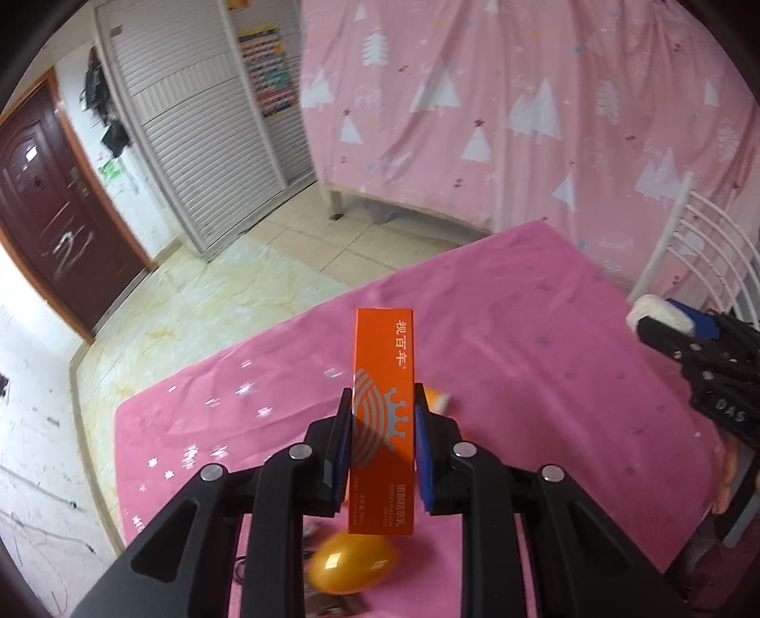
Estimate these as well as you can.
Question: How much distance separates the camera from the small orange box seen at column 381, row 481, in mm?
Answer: 93 millimetres

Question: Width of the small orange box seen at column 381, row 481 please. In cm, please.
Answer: 2.2 centimetres

